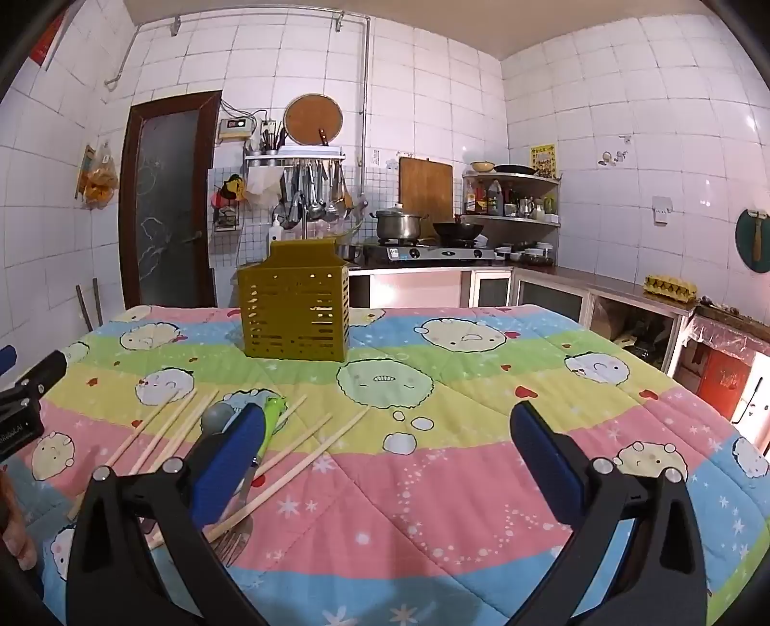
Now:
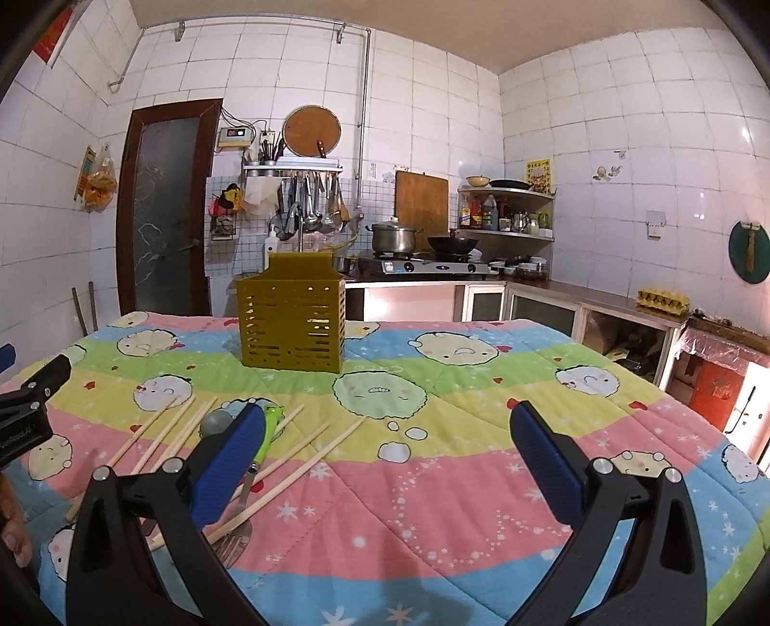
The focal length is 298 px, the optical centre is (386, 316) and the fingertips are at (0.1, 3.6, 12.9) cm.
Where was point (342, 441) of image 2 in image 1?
[346, 432]
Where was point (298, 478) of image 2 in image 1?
[300, 471]
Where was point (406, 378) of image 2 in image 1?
[412, 365]
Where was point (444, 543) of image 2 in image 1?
[451, 539]
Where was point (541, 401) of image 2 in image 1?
[550, 389]
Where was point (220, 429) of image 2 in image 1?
[221, 425]
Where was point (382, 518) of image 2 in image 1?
[387, 513]
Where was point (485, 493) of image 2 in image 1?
[494, 487]
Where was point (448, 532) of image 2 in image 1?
[455, 528]
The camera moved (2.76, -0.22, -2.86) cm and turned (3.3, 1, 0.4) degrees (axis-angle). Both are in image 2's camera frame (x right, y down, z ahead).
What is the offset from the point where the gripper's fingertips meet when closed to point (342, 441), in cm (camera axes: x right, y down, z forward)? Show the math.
Match in image 1: (346, 432)
Lens distortion: too large to triangulate
Estimated depth ~ 26.0 cm
Right of the camera ~ -4.1 cm
Down from the camera ~ 11.7 cm
From the fingertips = (right, down, depth) - fingertips = (-4.1, 11.7, 26.0) - (0.1, 3.6, 12.9) = (-4.2, 8.1, 13.1) cm
If I closed now, would that point be between the fingertips? no
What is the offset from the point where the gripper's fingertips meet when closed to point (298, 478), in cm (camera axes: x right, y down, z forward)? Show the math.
Match in image 1: (300, 471)
Lens distortion: too large to triangulate
Estimated depth ~ 20.5 cm
Right of the camera ~ -7.0 cm
Down from the camera ~ 13.0 cm
From the fingertips = (right, down, depth) - fingertips = (-7.0, 13.0, 20.5) - (0.1, 3.6, 12.9) = (-7.1, 9.4, 7.6) cm
If I closed now, would that point be between the fingertips? no
